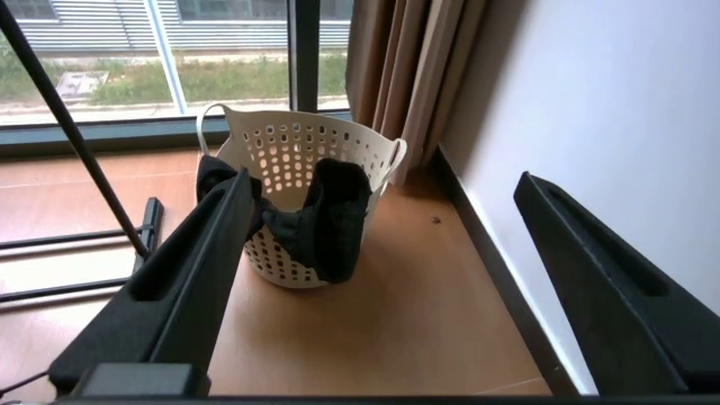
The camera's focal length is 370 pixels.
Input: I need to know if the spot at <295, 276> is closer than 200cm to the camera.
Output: yes
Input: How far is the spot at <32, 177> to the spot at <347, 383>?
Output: 115.0cm
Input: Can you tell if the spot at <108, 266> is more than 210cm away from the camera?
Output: no
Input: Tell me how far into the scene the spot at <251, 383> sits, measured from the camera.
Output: 81.2cm
